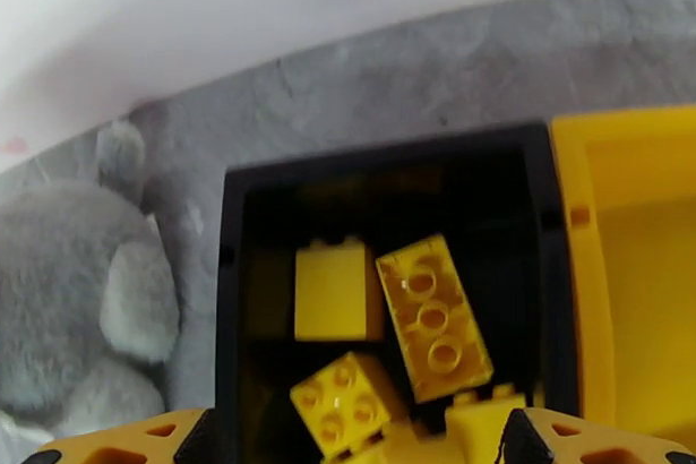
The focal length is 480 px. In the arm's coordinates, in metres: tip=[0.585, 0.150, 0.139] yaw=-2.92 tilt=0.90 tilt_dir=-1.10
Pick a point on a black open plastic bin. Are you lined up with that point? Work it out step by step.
Black open plastic bin: pixel (233, 303)
Going straight down, the gripper lands at: (440, 406)
Gap right in the image ≈ -0.060 m
Gap up in the image ≈ 0.038 m
Image right, in the arm's axes = (cos(yaw), sin(yaw)) = (cos(-2.92), sin(-2.92)) = (-0.976, -0.220)
Image up, in the arm's axes = (-sin(yaw), cos(yaw)) = (0.220, -0.976)
Move = gap right × image right + gap up × image up = -0.060 × (-0.976, -0.220) + 0.038 × (0.220, -0.976) = (0.067, -0.024) m
New position = tip + move = (0.585, 0.150) + (0.067, -0.024) = (0.652, 0.126) m
Length of the move = √(0.067² + (-0.024)²) = 0.071 m
Lined up (within 0.02 m)? 0.071 ≥ 0.02, so no
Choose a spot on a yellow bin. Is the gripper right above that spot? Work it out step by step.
Yellow bin: pixel (675, 281)
Going straight down, the gripper lands at: (440, 406)
Gap right in the image ≈ 0.114 m
Gap up in the image ≈ 0.044 m
Image right, in the arm's axes = (cos(yaw), sin(yaw)) = (cos(-2.92), sin(-2.92)) = (-0.976, -0.220)
Image up, in the arm's axes = (-sin(yaw), cos(yaw)) = (0.220, -0.976)
Move = gap right × image right + gap up × image up = 0.114 × (-0.976, -0.220) + 0.044 × (0.220, -0.976) = (-0.102, -0.068) m
New position = tip + move = (0.585, 0.150) + (-0.102, -0.068) = (0.483, 0.082) m
Length of the move = √((-0.102)² + (-0.068)²) = 0.123 m
Lined up (within 0.02 m)? 0.123 ≥ 0.02, so no
